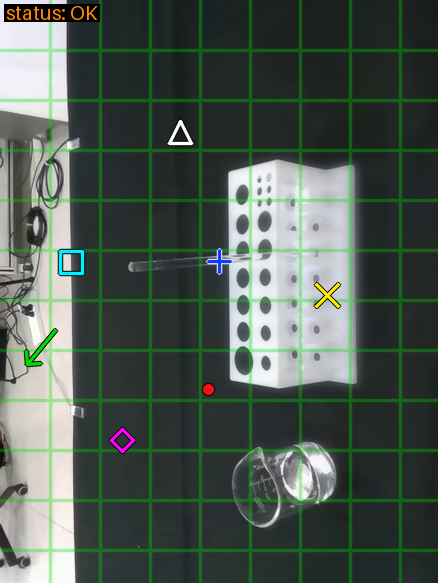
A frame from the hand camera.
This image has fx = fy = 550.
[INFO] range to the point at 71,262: 1.064 m
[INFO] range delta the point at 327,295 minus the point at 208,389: -0.166 m
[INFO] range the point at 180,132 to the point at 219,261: 0.354 m
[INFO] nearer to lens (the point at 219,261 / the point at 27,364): The point at 219,261
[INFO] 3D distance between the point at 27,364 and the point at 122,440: 2.233 m
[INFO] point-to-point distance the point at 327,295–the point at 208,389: 0.249 m
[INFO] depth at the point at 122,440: 0.927 m
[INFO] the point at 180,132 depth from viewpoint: 0.809 m
